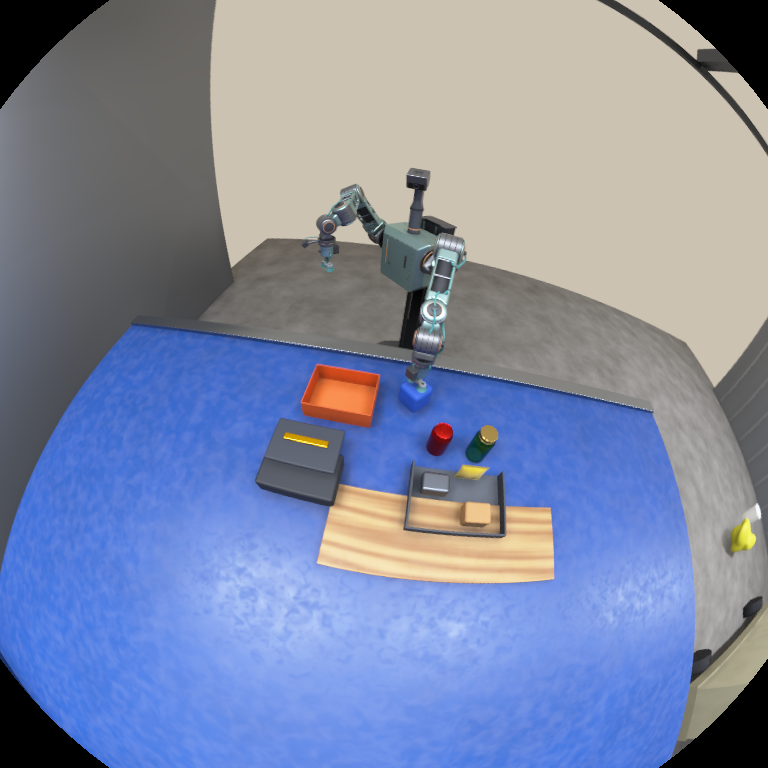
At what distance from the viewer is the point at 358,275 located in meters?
3.316

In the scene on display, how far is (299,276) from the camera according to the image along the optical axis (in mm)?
3223

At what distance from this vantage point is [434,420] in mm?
926

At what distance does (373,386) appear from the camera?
990 mm

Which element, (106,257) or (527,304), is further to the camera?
(527,304)

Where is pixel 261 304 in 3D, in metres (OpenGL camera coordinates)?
(-1.319, 0.856, -2.790)

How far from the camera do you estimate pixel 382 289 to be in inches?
123.31

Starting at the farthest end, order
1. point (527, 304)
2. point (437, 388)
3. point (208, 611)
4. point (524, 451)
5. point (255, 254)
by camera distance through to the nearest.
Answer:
point (255, 254), point (527, 304), point (437, 388), point (524, 451), point (208, 611)

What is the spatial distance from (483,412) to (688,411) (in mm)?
4235

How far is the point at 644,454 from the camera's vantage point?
87.1 cm

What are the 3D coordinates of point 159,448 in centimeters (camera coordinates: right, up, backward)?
(-75.9, -21.8, -73.6)

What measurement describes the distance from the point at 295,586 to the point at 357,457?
1.345 ft

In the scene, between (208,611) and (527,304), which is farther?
(527,304)

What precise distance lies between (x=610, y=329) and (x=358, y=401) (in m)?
4.334

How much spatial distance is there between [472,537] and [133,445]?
3.768 feet

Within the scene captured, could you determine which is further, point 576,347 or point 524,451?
point 576,347

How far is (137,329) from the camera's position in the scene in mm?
1112

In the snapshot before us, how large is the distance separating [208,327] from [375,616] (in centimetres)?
127.7

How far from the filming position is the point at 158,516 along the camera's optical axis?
59.4cm

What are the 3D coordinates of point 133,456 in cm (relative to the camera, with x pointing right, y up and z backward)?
(-86.9, -25.2, -69.5)

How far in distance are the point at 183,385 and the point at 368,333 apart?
1.849 meters

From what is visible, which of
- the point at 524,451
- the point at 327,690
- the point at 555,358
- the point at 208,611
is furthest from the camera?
the point at 555,358

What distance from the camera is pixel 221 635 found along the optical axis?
0.425m
